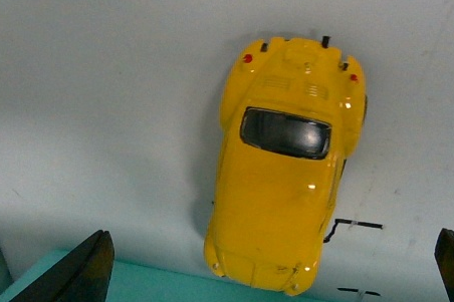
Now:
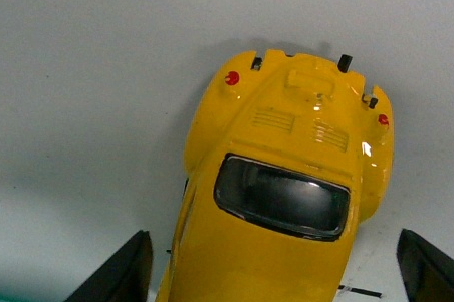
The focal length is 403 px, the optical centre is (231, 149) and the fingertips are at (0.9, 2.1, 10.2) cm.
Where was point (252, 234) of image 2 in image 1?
[266, 158]
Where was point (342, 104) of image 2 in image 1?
[323, 69]
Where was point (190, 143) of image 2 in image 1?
[222, 107]
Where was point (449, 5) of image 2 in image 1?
out of view
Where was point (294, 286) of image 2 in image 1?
[298, 192]
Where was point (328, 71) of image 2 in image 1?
[314, 48]
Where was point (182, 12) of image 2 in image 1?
[210, 17]
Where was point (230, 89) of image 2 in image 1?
[246, 66]
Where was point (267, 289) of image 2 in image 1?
[279, 197]
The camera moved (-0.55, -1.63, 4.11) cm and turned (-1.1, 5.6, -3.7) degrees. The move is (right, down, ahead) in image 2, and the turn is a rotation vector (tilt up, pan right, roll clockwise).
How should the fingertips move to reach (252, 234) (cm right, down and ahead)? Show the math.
In image 1: (266, 158)
Lens distortion: small
Corrected for the turn = (266, 158) rotated by (1.1, -5.6, 3.7) degrees = (226, 151)
Parallax in y = 151 - 234 = -83 px
Pixels from centre = 151 - 149 = 2 px
Depth = (focal length * move down - pixels from centre * move ahead) / parallax = (403 * (-1.63) - 2 * 4.11) / (-83) = (-656.89 - 8.22) / (-83) = -665.11 / (-83) = 8.0 cm
Right of the camera = (x - centre x) * depth / focal length = (252 - 231) * 8.0 / 403 = 0.4 cm
Down from the camera = (y - centre y) * depth / focal length = (234 - 149) * 8.0 / 403 = 1.7 cm
Offset = (right, down, depth) - fingertips = (0.4, 1.7, 8.0) - (0.9, 2.1, 10.2) = (-0.5, -0.4, -2.2) cm
If I closed now, would that point be between the fingertips? maybe
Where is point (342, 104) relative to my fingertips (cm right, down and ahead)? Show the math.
In image 1: (323, 69)
Lens distortion: small
Corrected for the turn = (323, 69) rotated by (1.1, -5.6, 3.7) degrees = (288, 67)
Parallax in x = 288 - 342 = -54 px
Pixels from centre = 288 - 231 = 57 px
Depth = (focal length * move right - pixels from centre * move ahead) / parallax = (403 * (-0.55) - 57 * 4.11) / (-54) = (-221.65 - 234.27) / (-54) = -455.92 / (-54) = 8.4 cm
Right of the camera = (x - centre x) * depth / focal length = (342 - 231) * 8.4 / 403 = 2.3 cm
Down from the camera = (y - centre y) * depth / focal length = (104 - 149) * 8.4 / 403 = -0.9 cm
Offset = (right, down, depth) - fingertips = (2.3, -0.9, 8.4) - (0.9, 2.1, 10.2) = (1.4, -3.0, -1.8) cm
If I closed now, would that point be between the fingertips? no
